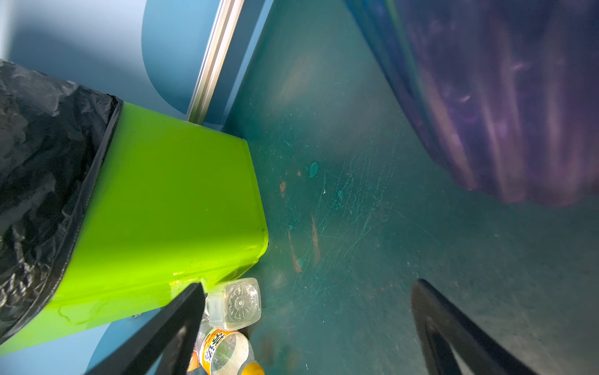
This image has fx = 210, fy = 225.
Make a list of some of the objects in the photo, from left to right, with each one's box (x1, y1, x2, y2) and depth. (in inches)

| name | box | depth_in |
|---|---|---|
| lime green trash bin | [0, 103, 268, 355] | 10.6 |
| clear plastic bottle | [196, 312, 264, 375] | 12.4 |
| clear plastic container | [206, 278, 261, 331] | 11.8 |

